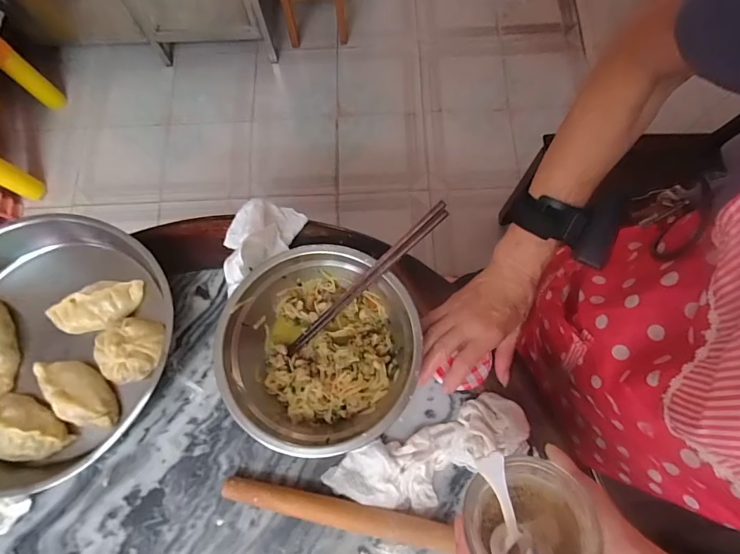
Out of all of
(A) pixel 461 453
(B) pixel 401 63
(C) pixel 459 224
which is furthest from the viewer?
(B) pixel 401 63

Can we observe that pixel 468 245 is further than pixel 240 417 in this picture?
Yes

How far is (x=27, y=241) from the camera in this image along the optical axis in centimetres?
51.0

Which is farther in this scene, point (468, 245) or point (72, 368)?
point (468, 245)

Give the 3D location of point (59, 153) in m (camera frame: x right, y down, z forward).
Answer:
(-1.156, -0.459, 1.536)

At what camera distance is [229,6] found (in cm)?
142.8

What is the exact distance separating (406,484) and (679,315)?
0.30 metres

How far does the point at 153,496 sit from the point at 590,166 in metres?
0.57

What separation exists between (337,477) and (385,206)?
1.16 meters

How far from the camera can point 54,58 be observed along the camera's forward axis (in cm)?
151.5

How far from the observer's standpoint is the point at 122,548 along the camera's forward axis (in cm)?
44.2

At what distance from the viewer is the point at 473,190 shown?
4.790 feet

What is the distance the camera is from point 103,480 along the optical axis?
1.509ft

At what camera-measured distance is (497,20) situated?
1.65 metres

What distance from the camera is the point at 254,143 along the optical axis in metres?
1.64

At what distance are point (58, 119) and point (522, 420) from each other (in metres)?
1.86

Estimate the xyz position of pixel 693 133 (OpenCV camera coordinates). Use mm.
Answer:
(713, -317, 908)

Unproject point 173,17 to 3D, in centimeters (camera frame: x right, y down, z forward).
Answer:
(-68.5, -90.5, 143.8)

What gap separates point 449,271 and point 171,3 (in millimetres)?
1318

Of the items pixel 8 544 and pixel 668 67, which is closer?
pixel 668 67

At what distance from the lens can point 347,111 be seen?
1.61m

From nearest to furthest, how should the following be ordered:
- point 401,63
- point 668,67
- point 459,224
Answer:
point 668,67
point 459,224
point 401,63

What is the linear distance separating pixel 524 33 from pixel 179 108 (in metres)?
1.37
